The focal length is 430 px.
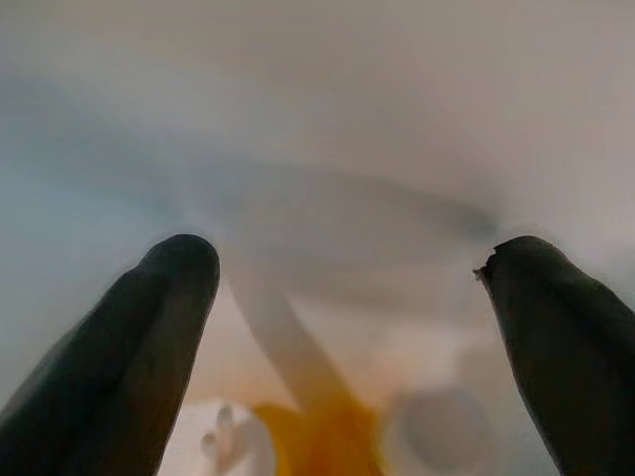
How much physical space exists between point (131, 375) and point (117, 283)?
0.02 m

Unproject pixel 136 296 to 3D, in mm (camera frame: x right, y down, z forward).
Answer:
(-30, 10, 70)

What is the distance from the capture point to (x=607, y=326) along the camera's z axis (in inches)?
2.58

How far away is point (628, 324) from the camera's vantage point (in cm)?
6.6

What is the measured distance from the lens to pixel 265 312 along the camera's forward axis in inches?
5.09

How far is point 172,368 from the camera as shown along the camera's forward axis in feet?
0.24

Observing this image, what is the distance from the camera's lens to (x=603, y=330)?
0.07 m

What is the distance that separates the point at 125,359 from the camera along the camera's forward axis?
6.0cm

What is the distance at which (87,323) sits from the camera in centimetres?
6.7

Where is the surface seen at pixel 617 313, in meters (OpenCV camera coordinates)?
(0.048, 0.012, 0.068)

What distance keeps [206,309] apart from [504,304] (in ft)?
0.21

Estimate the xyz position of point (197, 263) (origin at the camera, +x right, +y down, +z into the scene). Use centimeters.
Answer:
(-2.5, 0.5, 8.9)

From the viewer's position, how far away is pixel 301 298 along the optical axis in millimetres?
127

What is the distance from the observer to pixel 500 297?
0.09 metres
